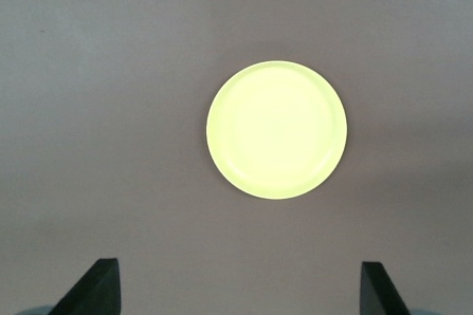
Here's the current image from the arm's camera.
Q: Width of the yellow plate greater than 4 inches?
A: yes
